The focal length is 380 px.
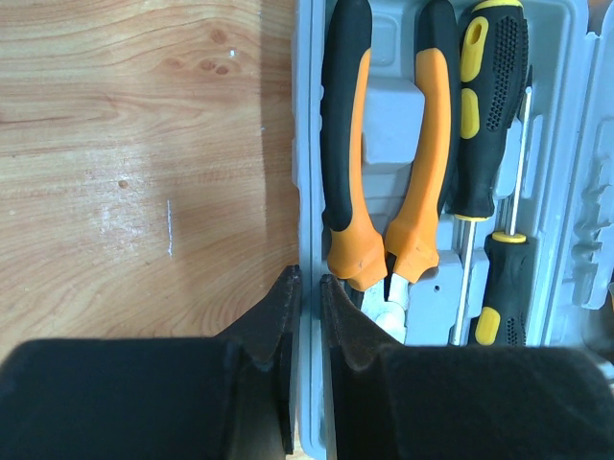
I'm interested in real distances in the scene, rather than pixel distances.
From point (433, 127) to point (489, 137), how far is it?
0.98 inches

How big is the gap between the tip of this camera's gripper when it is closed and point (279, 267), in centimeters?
1.8

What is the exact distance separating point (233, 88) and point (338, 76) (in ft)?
0.13

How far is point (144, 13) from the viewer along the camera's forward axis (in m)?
0.12

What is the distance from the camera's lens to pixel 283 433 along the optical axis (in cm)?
6.8

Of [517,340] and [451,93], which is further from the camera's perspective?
[517,340]

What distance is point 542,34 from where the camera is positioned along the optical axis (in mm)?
154

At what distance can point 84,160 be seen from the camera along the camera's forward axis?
5.13 inches

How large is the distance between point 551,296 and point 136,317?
7.50 inches

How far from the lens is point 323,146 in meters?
0.13

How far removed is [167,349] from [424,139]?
5.19 inches

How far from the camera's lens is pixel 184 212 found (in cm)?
14.4

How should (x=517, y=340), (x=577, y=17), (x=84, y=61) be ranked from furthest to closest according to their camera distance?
(x=517, y=340) → (x=577, y=17) → (x=84, y=61)

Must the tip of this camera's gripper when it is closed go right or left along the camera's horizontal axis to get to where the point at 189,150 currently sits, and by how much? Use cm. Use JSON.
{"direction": "left", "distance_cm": 4.5}

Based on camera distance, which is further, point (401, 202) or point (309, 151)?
point (401, 202)

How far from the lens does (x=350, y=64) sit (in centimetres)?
12.4

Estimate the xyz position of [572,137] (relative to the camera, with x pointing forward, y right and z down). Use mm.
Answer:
(163, 114, -42)

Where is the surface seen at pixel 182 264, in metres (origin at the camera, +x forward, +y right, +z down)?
(0.149, -0.052, 0.012)

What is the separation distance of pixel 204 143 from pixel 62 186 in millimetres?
51

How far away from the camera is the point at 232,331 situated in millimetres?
85

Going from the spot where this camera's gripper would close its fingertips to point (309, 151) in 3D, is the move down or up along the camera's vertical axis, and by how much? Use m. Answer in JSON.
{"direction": "up", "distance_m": 0.047}

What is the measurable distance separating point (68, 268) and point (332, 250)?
0.10 m

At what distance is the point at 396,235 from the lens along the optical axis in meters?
0.15

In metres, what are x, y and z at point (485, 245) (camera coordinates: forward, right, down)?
(0.172, 0.080, 0.006)

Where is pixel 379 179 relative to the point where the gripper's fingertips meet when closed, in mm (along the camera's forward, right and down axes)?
(3, 28, -40)

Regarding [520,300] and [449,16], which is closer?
[449,16]

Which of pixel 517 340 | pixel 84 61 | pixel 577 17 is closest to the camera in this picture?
pixel 84 61
